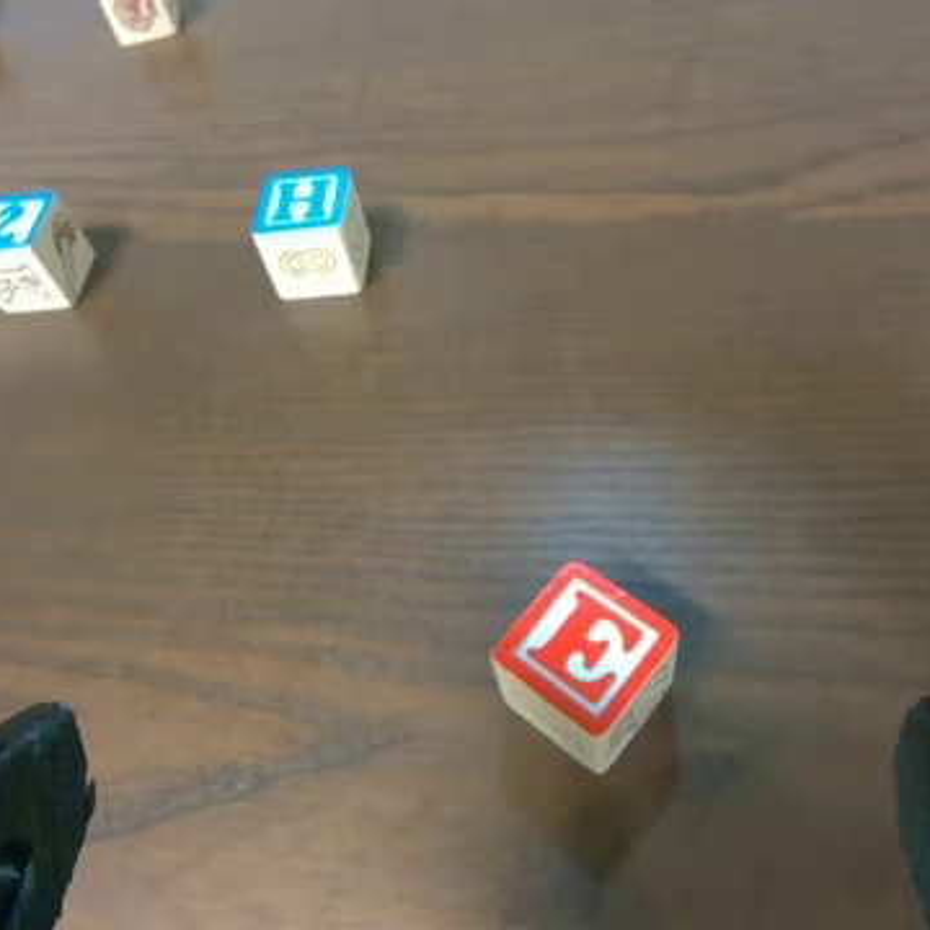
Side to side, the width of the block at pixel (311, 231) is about 36 mm.
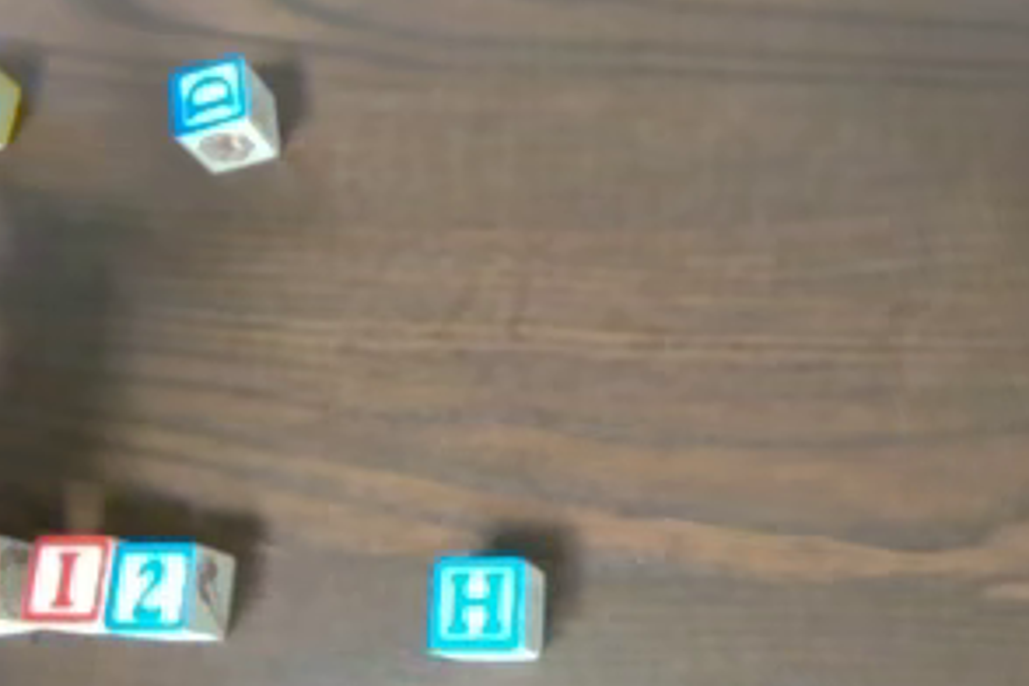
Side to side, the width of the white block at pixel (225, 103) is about 36 mm.
